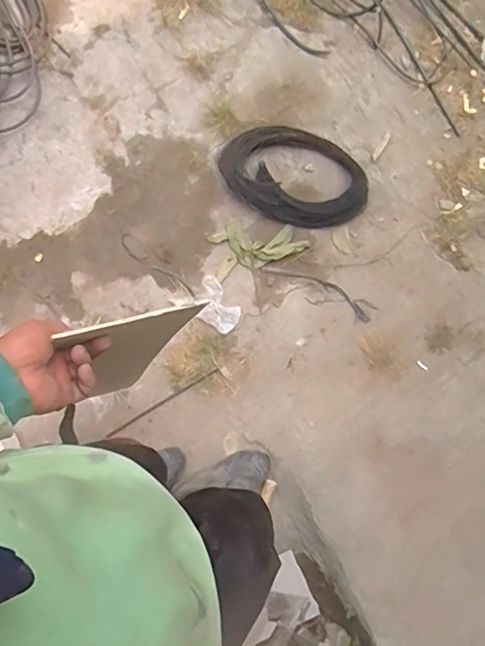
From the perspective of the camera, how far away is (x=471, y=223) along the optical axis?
146.4 centimetres

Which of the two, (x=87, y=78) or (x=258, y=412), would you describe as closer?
(x=258, y=412)

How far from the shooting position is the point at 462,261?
142.5 cm

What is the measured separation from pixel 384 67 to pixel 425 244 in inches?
23.05

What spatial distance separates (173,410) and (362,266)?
25.91 inches

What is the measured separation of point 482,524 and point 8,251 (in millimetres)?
1418

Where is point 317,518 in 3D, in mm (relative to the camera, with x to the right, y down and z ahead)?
(175, 459, 1210)

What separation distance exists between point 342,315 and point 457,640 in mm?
785

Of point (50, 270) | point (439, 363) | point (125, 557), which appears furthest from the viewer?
point (50, 270)

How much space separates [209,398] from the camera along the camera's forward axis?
1384 millimetres

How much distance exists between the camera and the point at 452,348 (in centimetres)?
134.0

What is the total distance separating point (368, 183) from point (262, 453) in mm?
821

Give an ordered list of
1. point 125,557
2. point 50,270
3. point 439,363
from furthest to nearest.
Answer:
point 50,270
point 439,363
point 125,557

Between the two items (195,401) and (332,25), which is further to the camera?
(332,25)

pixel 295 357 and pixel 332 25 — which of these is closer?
pixel 295 357

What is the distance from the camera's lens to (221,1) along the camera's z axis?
64.80 inches

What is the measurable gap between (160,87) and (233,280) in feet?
2.167

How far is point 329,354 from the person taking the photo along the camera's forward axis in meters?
1.383

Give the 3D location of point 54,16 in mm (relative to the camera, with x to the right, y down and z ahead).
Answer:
(-597, -970, 1636)

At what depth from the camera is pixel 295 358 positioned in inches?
55.05

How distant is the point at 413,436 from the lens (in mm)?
1261

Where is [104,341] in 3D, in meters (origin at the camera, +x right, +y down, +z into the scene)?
(-0.150, 0.021, 0.562)

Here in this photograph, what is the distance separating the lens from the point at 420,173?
1511 mm
